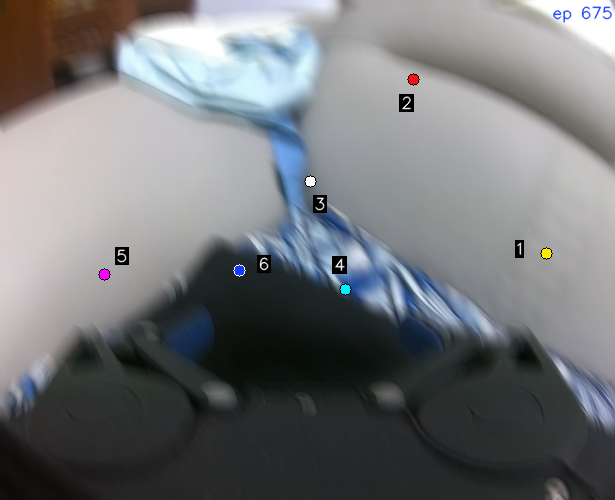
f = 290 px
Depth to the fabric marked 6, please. 25 centimetres
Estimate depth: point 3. 35 centimetres
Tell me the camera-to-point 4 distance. 29 centimetres
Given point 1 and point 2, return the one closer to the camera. point 1
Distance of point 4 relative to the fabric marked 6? 11 centimetres
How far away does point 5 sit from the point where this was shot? 19 centimetres
